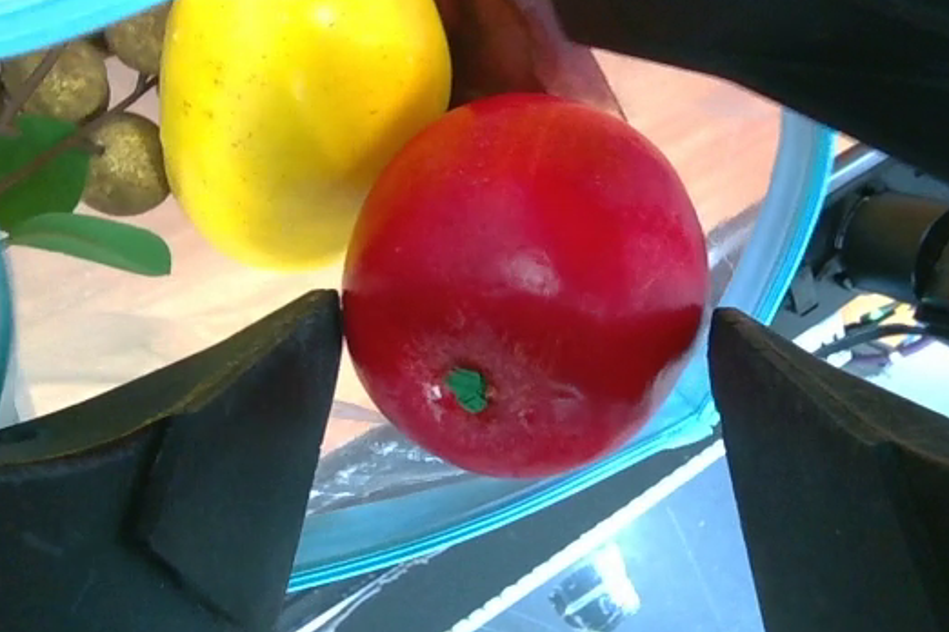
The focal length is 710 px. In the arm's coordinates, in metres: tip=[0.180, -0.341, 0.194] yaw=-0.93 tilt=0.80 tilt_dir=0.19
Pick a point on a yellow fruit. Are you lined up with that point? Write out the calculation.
Yellow fruit: at (306, 59)
Going straight down, the gripper lands at: (522, 318)
Offset right in the image ~ -0.040 m
Offset up in the image ~ 0.052 m
Image right, in the arm's axes = (cos(yaw), sin(yaw)) = (cos(-0.93), sin(-0.93)) = (0.598, -0.802)
Image up, in the arm's axes = (-sin(yaw), cos(yaw)) = (0.802, 0.598)
Move = offset right * image right + offset up * image up = -0.040 * (0.598, -0.802) + 0.052 * (0.802, 0.598) = (0.018, 0.063) m
Goal = tip + move = (0.180, -0.341) + (0.018, 0.063) = (0.198, -0.278) m
Distance to move = sqrt(0.018**2 + 0.063**2) = 0.066 m
Lined up (within 0.02 m)? 0.066 >= 0.02, so no
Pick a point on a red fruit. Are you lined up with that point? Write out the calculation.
Red fruit: at (528, 264)
Going straight down, the gripper lands at: (522, 318)
Offset right in the image ~ -0.010 m
Offset up in the image ~ 0.016 m
Image right, in the arm's axes = (cos(yaw), sin(yaw)) = (cos(-0.93), sin(-0.93)) = (0.598, -0.802)
Image up, in the arm's axes = (-sin(yaw), cos(yaw)) = (0.802, 0.598)
Move = offset right * image right + offset up * image up = -0.010 * (0.598, -0.802) + 0.016 * (0.802, 0.598) = (0.007, 0.018) m
Goal = tip + move = (0.180, -0.341) + (0.007, 0.018) = (0.187, -0.323) m
Distance to move = sqrt(0.007**2 + 0.018**2) = 0.019 m
Lined up (within 0.02 m)? 0.019 < 0.02, so yes
